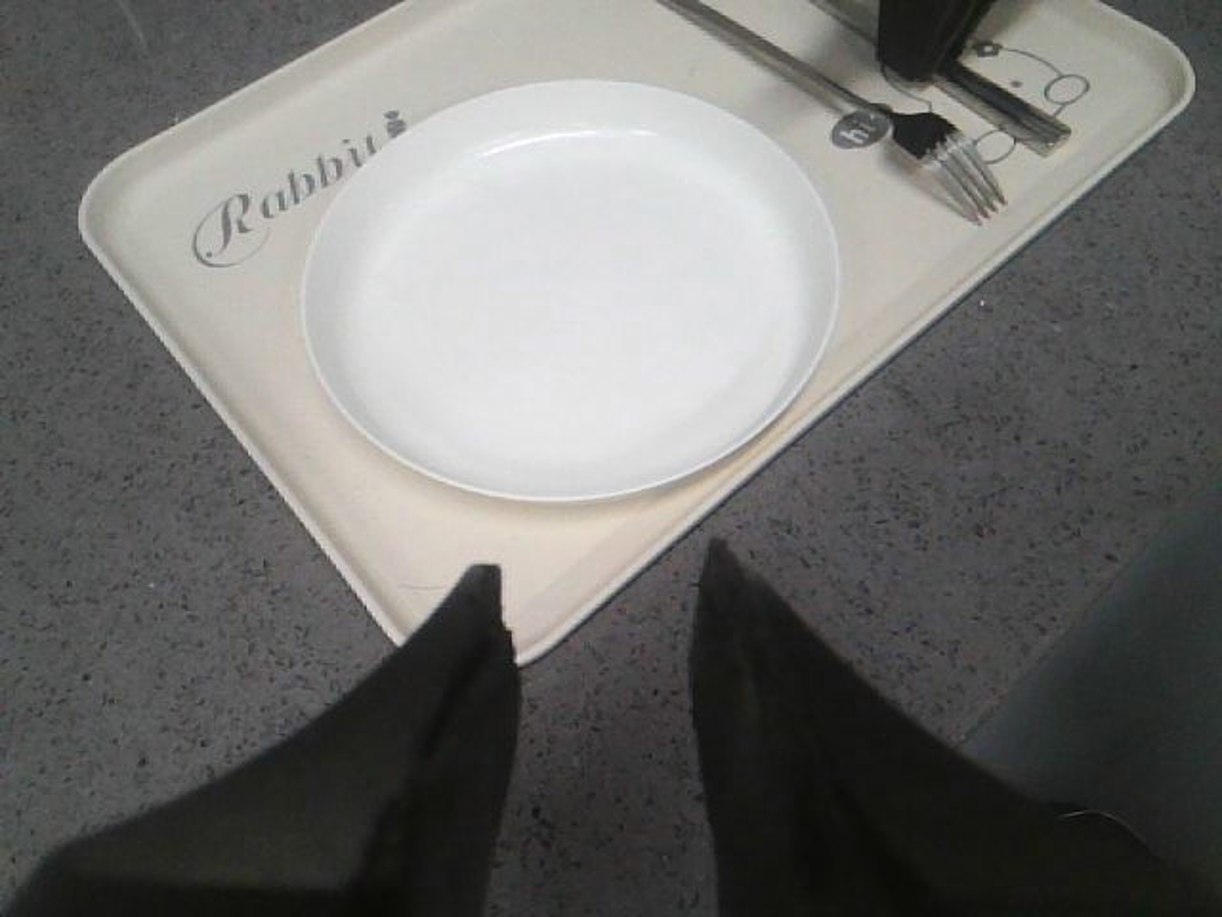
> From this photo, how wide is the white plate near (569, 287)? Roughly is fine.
I'd estimate 18 centimetres.
